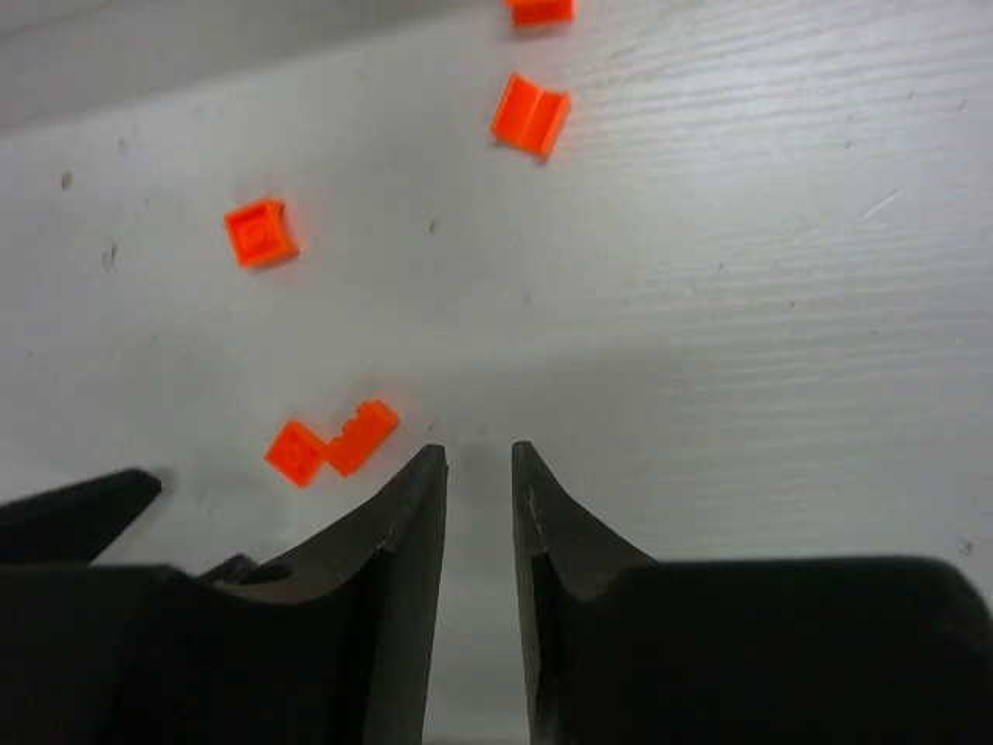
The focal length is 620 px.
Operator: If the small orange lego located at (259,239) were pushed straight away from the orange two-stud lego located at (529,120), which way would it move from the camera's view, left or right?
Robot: left
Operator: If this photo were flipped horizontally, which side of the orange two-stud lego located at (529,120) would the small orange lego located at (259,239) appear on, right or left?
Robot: right
